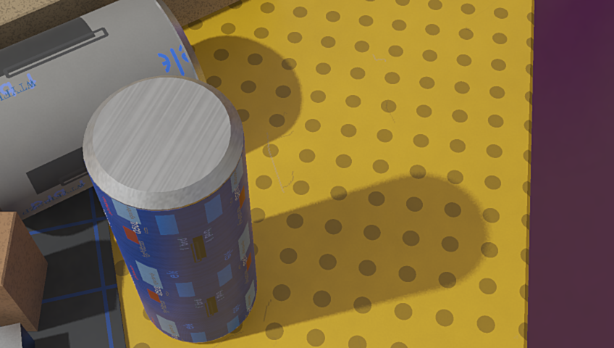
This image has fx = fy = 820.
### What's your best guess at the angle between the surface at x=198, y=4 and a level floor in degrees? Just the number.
90

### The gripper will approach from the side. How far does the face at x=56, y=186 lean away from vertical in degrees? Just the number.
2

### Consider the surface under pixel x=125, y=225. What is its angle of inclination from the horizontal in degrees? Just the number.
90

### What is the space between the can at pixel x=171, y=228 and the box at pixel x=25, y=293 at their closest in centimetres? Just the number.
4.5

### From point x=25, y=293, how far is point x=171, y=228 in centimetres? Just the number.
11.8

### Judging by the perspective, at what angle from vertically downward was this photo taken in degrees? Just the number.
31

